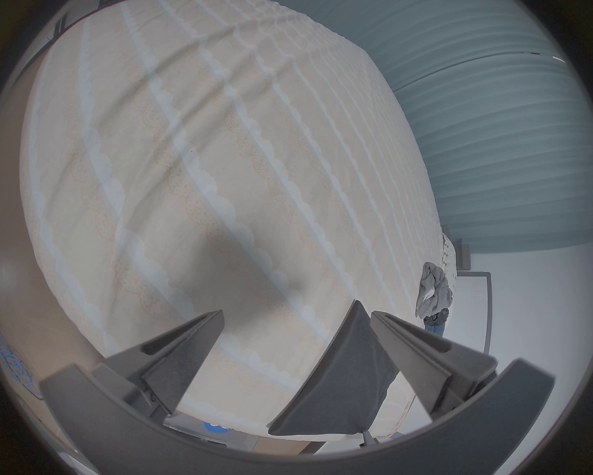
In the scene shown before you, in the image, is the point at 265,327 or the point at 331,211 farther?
the point at 331,211

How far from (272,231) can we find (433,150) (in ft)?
5.131

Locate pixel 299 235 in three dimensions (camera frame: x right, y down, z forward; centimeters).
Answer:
(0.4, -0.3, 17.7)

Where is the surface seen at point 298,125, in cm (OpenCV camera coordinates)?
(0.4, -14.9, 18.7)

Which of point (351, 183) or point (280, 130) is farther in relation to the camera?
point (351, 183)

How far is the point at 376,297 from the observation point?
0.275 m

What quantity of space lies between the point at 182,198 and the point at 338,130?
10.16 inches

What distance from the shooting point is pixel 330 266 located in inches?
7.96

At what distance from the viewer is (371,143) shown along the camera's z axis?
31.2cm

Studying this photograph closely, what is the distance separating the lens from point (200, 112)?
0.115 meters

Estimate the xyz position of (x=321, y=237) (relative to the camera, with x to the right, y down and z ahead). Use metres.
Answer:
(0.032, 0.000, 0.197)

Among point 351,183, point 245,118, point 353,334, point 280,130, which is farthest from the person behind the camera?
point 351,183

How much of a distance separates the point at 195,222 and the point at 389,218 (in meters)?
0.363

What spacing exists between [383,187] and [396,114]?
0.601 metres

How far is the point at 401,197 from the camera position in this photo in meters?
0.399

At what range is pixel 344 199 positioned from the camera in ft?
0.752

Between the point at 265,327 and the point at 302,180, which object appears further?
the point at 302,180

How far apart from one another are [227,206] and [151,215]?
0.063m

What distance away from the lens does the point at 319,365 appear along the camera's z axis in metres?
0.179

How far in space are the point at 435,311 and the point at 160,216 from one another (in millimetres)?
745

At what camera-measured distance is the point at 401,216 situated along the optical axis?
38.3cm

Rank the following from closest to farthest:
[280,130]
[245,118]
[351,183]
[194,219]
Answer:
[194,219], [245,118], [280,130], [351,183]

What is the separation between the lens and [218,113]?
126 millimetres
